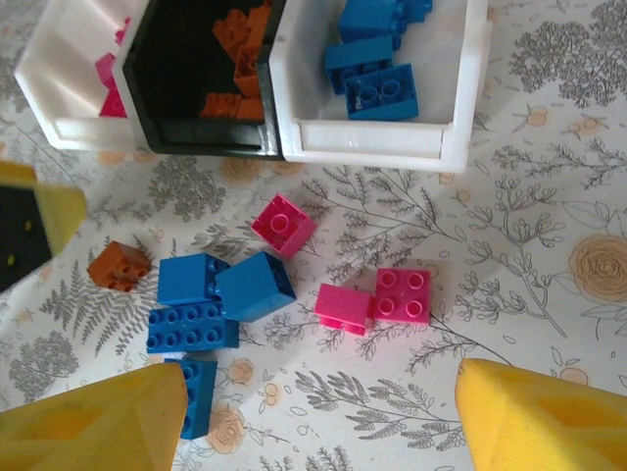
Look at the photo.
distance camera the pink brick at (281, 225)
Report lengths in cm. Just the number. 26.6
will need to grip the pink brick at (281, 225), how wide is it
Report lengths in cm. Just the number. 3.6
Before I do anything, I need to know how wide the orange-brown lego brick at (120, 265) is. Report lengths in cm. Just the number. 3.8
How far should the jaws open to grab the blue brick at (256, 288) in cm? Just the number. 4.8
